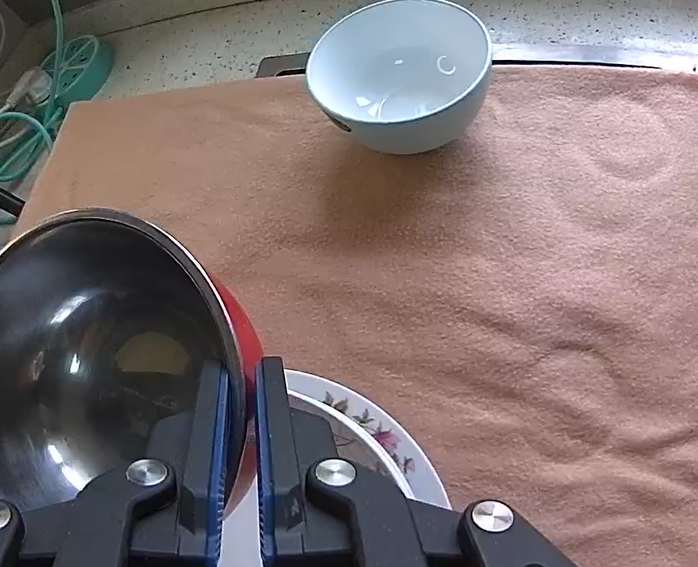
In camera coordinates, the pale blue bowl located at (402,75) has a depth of thirty centimetres.
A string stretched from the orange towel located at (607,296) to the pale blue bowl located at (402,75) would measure eighteen centimetres.
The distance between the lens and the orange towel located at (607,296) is twenty-four centimetres.
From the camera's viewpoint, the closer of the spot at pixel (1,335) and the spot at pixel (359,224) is the spot at pixel (1,335).
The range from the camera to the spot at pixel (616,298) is twenty-four centimetres.
